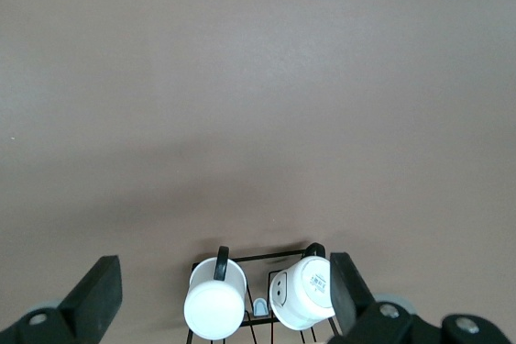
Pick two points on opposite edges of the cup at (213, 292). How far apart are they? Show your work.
Real size ≈ 8.3 cm
Endpoints: (188, 290), (244, 295)
Size in pixels = √((244 − 188)² + (295 − 290)²) = 56 px
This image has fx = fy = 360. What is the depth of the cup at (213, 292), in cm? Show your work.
Depth = focal length × real size / size in pixels = 360 × 8.3 / 56 = 53.4 cm
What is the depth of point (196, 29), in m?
0.59
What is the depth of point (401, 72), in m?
0.62
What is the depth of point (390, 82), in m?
0.62
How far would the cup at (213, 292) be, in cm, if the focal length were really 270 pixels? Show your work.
Depth = focal length × real size / size in pixels = 270 × 8.3 / 56 = 40.0 cm
